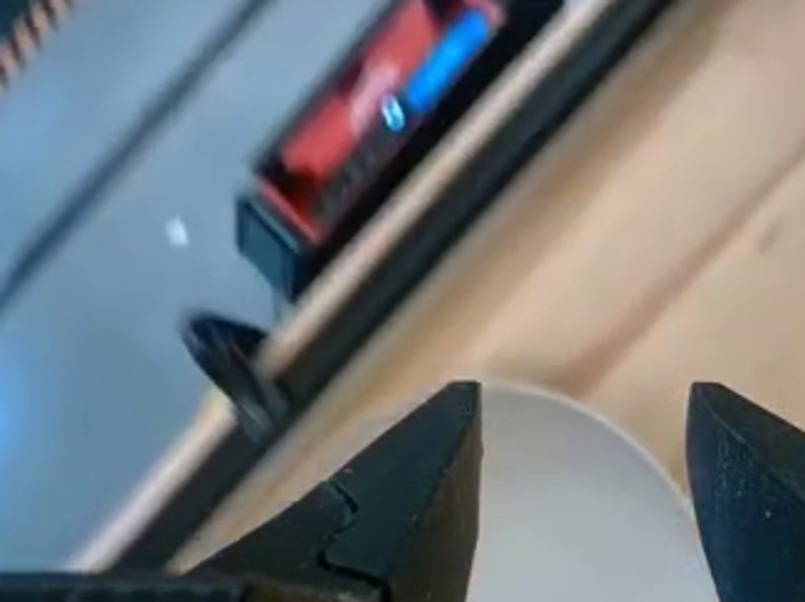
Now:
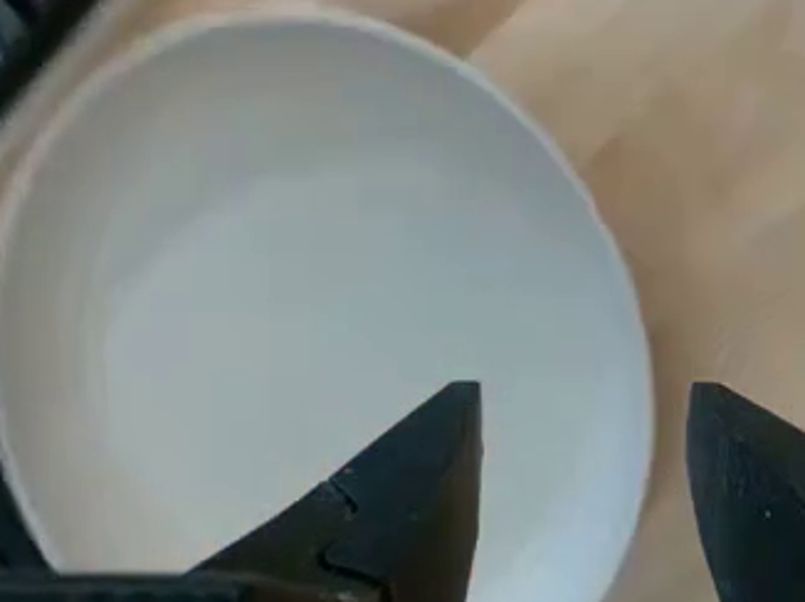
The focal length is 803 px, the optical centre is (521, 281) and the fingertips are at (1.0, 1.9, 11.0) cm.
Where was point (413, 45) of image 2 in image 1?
[548, 397]
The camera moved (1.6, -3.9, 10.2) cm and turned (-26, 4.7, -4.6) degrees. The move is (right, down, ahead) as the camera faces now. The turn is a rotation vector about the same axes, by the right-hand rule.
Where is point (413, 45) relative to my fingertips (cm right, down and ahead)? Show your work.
Match in image 1: (548, 397)
Lens distortion: small
Without the rotation = (548, 397) rotated by (26, -4.7, 4.6) degrees = (486, 23)
Disparity in x = 486 - 413 = 73 px
Pixels from centre = 486 - 521 = -35 px
Depth = (focal length × move right - pixels from centre × move ahead) / disparity = (803 × 1.6 - (-35) × 10.2) / 73 = (1284.8 - (-357)) / 73 = 1641.8 / 73 = 22.5 cm
Right of the camera = (x - centre x) × depth / focal length = (413 - 521) × 22.5 / 803 = -3.0 cm
Down from the camera = (y - centre y) × depth / focal length = (45 - 281) × 22.5 / 803 = -6.6 cm
Offset = (right, down, depth) - fingertips = (-3.0, -6.6, 22.5) - (1.0, 1.9, 11.0) = (-4.0, -8.5, 11.5) cm
Is that point where the fingertips would close? no
